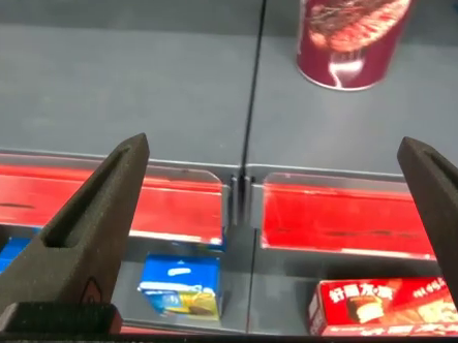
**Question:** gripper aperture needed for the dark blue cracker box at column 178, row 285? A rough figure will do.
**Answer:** 11 cm.

